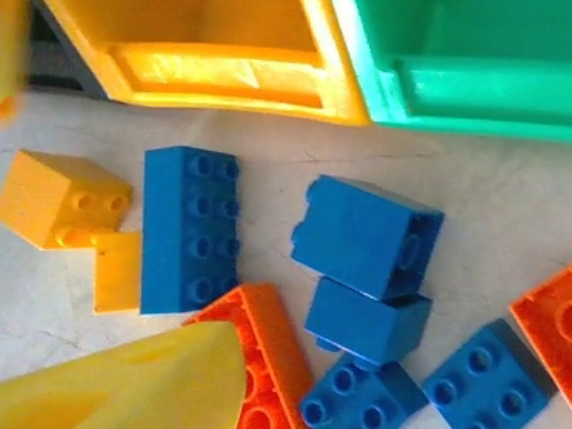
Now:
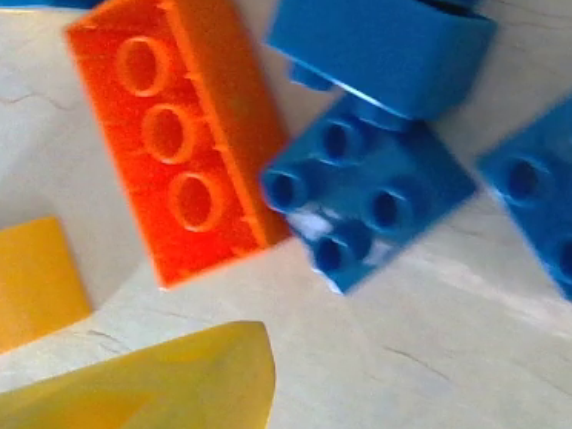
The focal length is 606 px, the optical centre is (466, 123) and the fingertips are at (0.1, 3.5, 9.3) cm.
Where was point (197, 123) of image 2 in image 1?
[261, 375]
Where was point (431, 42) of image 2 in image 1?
[390, 323]
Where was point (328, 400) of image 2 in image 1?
out of view
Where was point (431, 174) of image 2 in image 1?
[396, 395]
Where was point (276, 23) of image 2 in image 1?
[308, 317]
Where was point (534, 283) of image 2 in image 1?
out of view
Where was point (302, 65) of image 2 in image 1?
[322, 338]
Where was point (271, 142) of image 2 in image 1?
[305, 383]
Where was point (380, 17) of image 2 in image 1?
[363, 312]
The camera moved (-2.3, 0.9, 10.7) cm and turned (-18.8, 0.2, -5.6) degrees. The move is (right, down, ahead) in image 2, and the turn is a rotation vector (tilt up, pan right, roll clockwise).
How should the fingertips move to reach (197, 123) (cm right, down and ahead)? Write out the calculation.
Match in image 1: (261, 375)
Lens distortion: small
With the camera's turn undone = (261, 375) rotated by (18.8, -0.2, 5.6) degrees = (260, 144)
Parallax in x = 260 − 197 = 63 px
Pixels from centre = 260 − 466 = -206 px
Depth = (focal length × move right − pixels from centre × move ahead) ÷ parallax = (606 × (-2.3) − (-206) × 10.7) ÷ 63 = (-1393.8 − (-2204.2)) ÷ 63 = 810.4 ÷ 63 = 12.9 cm
Right of the camera = (x − centre x) × depth ÷ focal length = (197 − 466) × 12.9 ÷ 606 = -5.7 cm
Down from the camera = (y − centre y) × depth ÷ focal length = (123 − 123) × 12.9 ÷ 606 = 0.0 cm
Offset = (right, down, depth) − fingertips = (-5.7, 0.0, 12.9) − (0.1, 3.5, 9.3) = (-5.8, -3.5, 3.6) cm
Would the fingertips close on that exact spot? no
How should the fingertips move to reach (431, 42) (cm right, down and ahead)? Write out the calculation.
Match in image 1: (390, 323)
Lens distortion: small
With the camera's turn undone = (390, 323) rotated by (18.8, -0.2, 5.6) degrees = (383, 110)
Parallax in y = 110 − 42 = 68 px
Pixels from centre = 110 − 123 = -13 px
Depth = (focal length × move down − pixels from centre × move ahead) ÷ parallax = (606 × 0.9 − (-13) × 10.7) ÷ 68 = (545.4 − (-139.1)) ÷ 68 = 684.5 ÷ 68 = 10.1 cm
Right of the camera = (x − centre x) × depth ÷ focal length = (431 − 466) × 10.1 ÷ 606 = -0.6 cm
Down from the camera = (y − centre y) × depth ÷ focal length = (42 − 123) × 10.1 ÷ 606 = -1.4 cm
Offset = (right, down, depth) − fingertips = (-0.6, -1.4, 10.1) − (0.1, 3.5, 9.3) = (-0.7, -4.9, 0.8) cm
Would the fingertips close on that exact spot? no
